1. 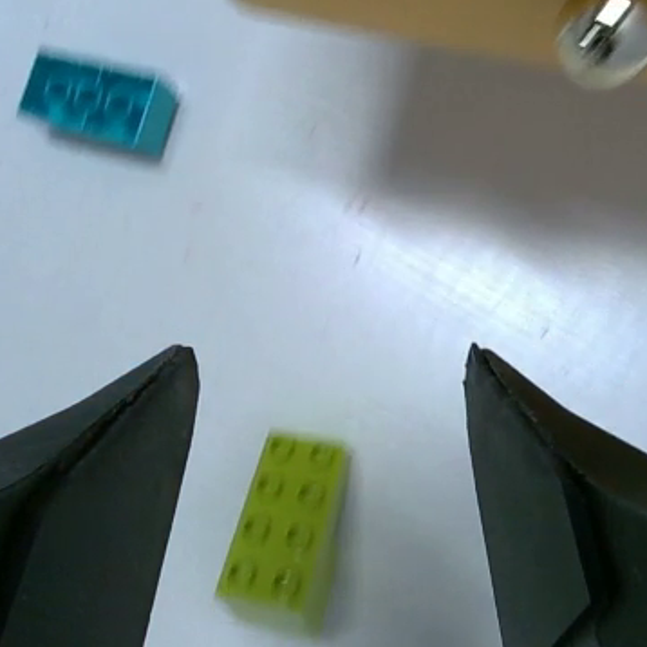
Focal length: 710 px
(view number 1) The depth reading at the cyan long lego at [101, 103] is 311mm.
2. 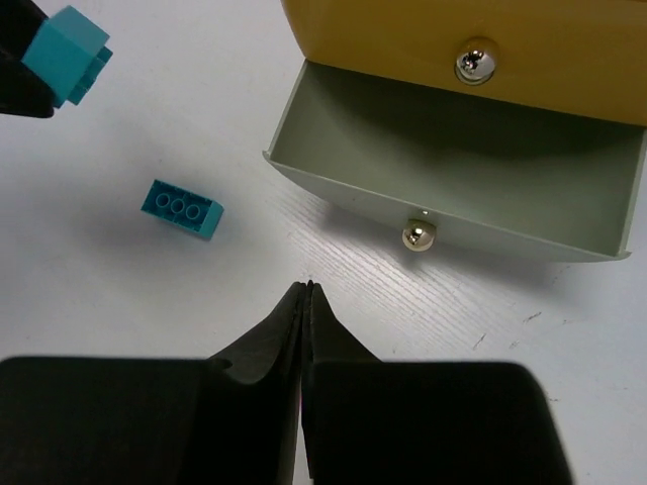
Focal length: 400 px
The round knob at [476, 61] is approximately 20mm in width.
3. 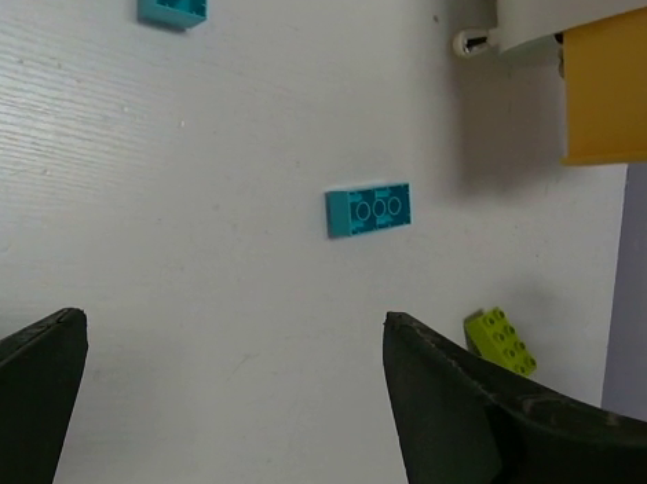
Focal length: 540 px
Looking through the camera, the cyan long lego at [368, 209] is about 381mm away.
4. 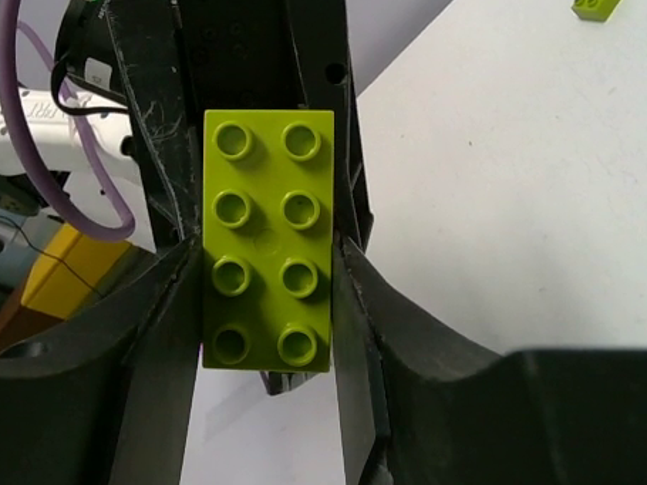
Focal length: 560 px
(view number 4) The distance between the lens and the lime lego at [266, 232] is 136mm.
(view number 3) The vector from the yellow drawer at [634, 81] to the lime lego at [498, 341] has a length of 232mm.
